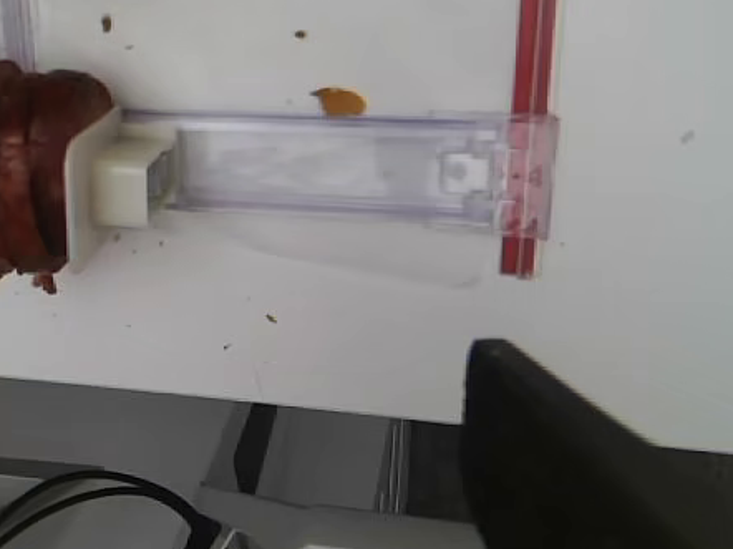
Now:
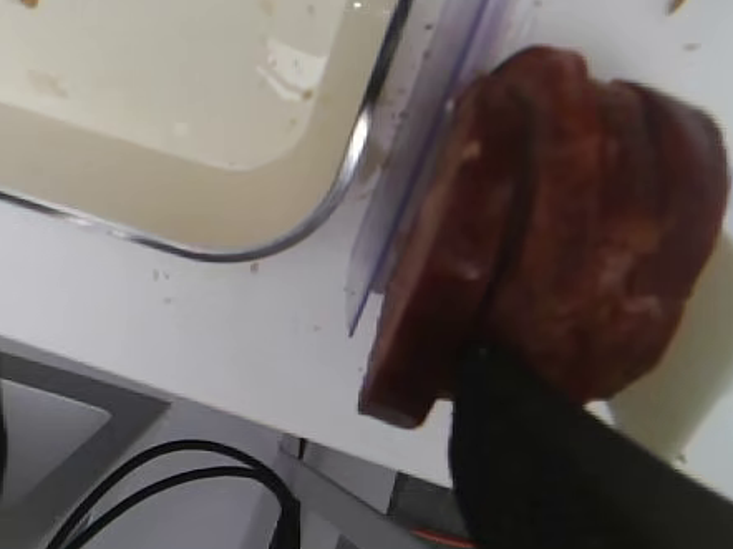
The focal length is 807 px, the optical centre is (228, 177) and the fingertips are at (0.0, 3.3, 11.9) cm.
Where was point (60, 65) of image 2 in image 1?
out of view
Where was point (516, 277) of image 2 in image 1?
out of view
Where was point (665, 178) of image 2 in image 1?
[32, 107]
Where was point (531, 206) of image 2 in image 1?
out of view
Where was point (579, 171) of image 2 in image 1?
out of view
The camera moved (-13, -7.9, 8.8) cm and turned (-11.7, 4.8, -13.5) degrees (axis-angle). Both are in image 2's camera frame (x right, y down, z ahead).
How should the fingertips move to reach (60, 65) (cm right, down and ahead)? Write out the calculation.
In image 1: out of view, so can't triangulate
Depth by eye ~ 18.8 cm
Right of the camera = (x - centre x) * depth / focal length = (60 - 228) * 18.8 / 807 = -3.9 cm
Down from the camera = (y - centre y) * depth / focal length = (65 - 177) * 18.8 / 807 = -2.6 cm
From the fingertips = (right, down, depth) - fingertips = (-3.9, -2.6, 18.8) - (0.0, 3.3, 11.9) = (-3.9, -5.9, 6.9) cm
Would the fingertips close on that exact spot? no
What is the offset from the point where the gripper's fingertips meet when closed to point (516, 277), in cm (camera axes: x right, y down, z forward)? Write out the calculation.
In image 1: out of view, so can't triangulate
Depth by eye ~ 12.0 cm
Right of the camera = (x - centre x) * depth / focal length = (516 - 228) * 12.0 / 807 = 4.3 cm
Down from the camera = (y - centre y) * depth / focal length = (277 - 177) * 12.0 / 807 = 1.5 cm
From the fingertips = (right, down, depth) - fingertips = (4.3, 1.5, 12.0) - (0.0, 3.3, 11.9) = (4.3, -1.8, 0.1) cm
Would the fingertips close on that exact spot? maybe
